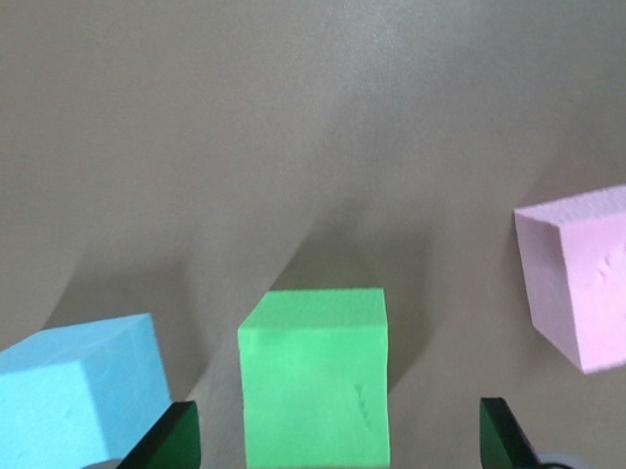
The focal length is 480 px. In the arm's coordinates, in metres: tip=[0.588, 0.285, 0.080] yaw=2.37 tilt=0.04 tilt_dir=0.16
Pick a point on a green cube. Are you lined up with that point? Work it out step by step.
Green cube: at (313, 378)
Spot straight below the gripper: (344, 376)
Error right in the image ~ -0.012 m
Error up in the image ~ -0.001 m
Image right, in the arm's axes = (cos(yaw), sin(yaw)) = (cos(2.37), sin(2.37)) = (-0.717, 0.697)
Image up, in the arm's axes = (-sin(yaw), cos(yaw)) = (-0.697, -0.717)
Move = error right * image right + error up * image up = -0.012 * (-0.717, 0.697) + (-0.001) * (-0.697, -0.717) = (0.009, -0.008) m
New position = tip + move = (0.588, 0.285) + (0.009, -0.008) = (0.597, 0.277) m
Length of the move = sqrt(0.009**2 + (-0.008)**2) = 0.012 m
Lined up (within 0.02 m)? 0.012 < 0.02, so yes
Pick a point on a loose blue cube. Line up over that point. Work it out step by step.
Loose blue cube: at (62, 398)
Spot straight below the gripper: (344, 376)
Error right in the image ~ -0.113 m
Error up in the image ~ -0.008 m
Image right, in the arm's axes = (cos(yaw), sin(yaw)) = (cos(2.37), sin(2.37)) = (-0.717, 0.697)
Image up, in the arm's axes = (-sin(yaw), cos(yaw)) = (-0.697, -0.717)
Move = error right * image right + error up * image up = -0.113 * (-0.717, 0.697) + (-0.008) * (-0.697, -0.717) = (0.087, -0.073) m
New position = tip + move = (0.588, 0.285) + (0.087, -0.073) = (0.675, 0.212) m
Length of the move = sqrt(0.087**2 + (-0.073)**2) = 0.114 m
Already lined up (within 0.02 m)? 0.114 >= 0.02, so no
